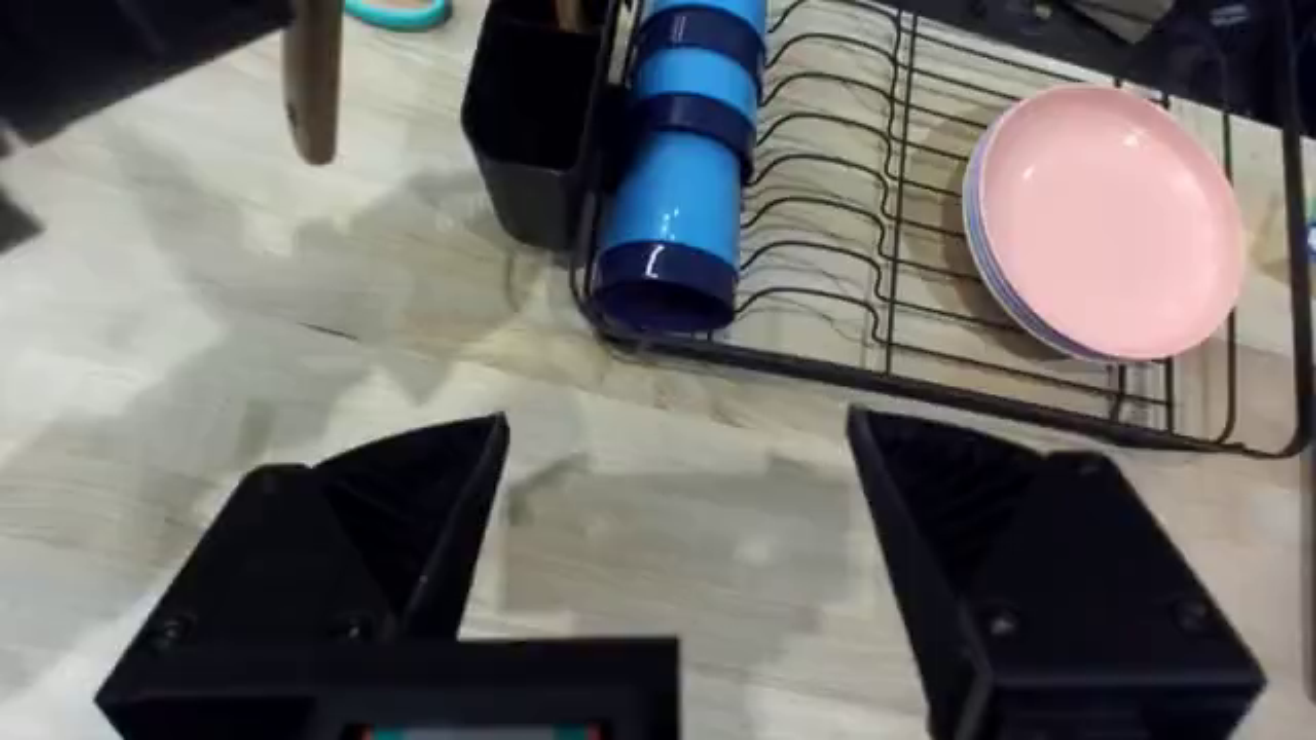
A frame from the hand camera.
Exceeds 100 mm in width: the blue cup?
1: No 2: Yes
Answer:
1
What's the distance from my viewpoint to the rack?
1: 1435 mm 2: 485 mm 3: 834 mm
Answer:
2
What's the biggest dimension of the blue cup?
1: 199 mm 2: 103 mm
Answer:
2
Checking: how far is the rack at [889, 231] from the blue cup at [679, 167]?
1: 667 mm 2: 429 mm 3: 276 mm 4: 178 mm
Answer:
4
